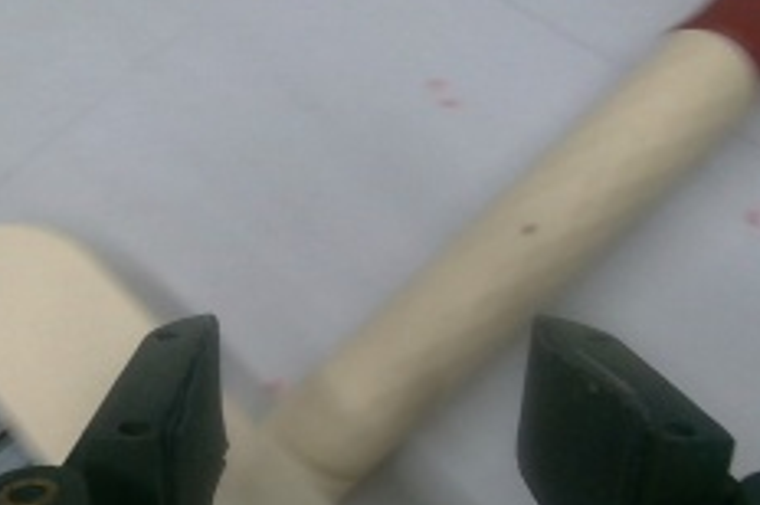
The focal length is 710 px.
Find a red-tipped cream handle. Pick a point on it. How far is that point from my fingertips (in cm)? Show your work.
Where the fingertips would meet: at (372, 392), depth ≈ 11.2 cm
Red-tipped cream handle: at (646, 132), depth ≈ 14.3 cm
Forward = object depth - fingertip depth = 14.3 - 11.2 = 3.1 cm
Right of the fingertips ≈ 5.8 cm
Down from the fingertips ≈ -5.0 cm
Straight-line distance = √(forward² + right² + down²) = √(3.1² + 5.8² + (-5.0)²) = 8.3 cm
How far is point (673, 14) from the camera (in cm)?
17.5
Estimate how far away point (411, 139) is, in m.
0.167
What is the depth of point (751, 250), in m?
0.152
